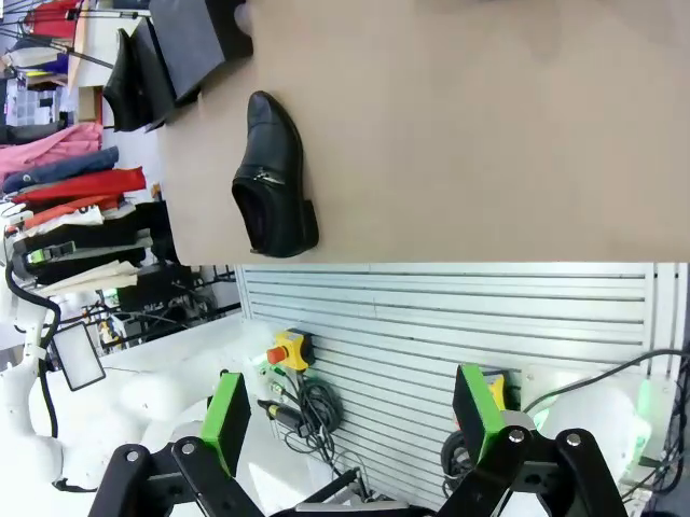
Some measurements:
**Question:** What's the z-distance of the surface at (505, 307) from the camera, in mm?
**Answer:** 545mm

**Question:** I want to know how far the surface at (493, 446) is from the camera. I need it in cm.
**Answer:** 9.3cm

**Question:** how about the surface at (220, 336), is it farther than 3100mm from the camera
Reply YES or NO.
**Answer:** NO

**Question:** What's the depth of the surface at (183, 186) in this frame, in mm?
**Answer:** 917mm

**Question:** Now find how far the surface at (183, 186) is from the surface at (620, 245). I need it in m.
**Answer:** 0.922m

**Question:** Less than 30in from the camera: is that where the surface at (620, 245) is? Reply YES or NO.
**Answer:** YES

